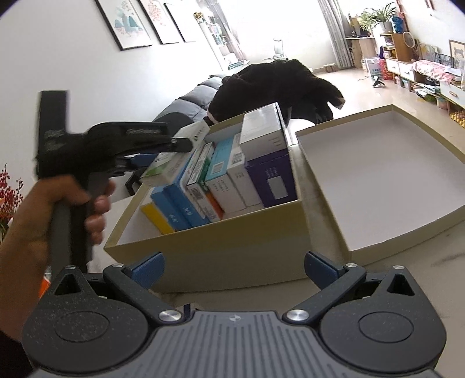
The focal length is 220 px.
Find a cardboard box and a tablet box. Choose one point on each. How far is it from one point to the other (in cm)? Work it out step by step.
Cardboard box: pixel (238, 174), depth ≈ 32.4 cm
Tablet box: pixel (270, 172), depth ≈ 29.8 cm
Offset in the image plane ≈ 4.4 cm
Depth offset = 32.4 - 29.8 = 2.6 cm
Total distance = √(offset in the image plane² + depth offset²) = √(4.4² + 2.6²) = 5.1 cm
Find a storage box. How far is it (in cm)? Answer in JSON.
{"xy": [260, 247], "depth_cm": 19.3}
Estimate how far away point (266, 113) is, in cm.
34.3
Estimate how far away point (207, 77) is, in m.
2.600
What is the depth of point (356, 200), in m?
0.272
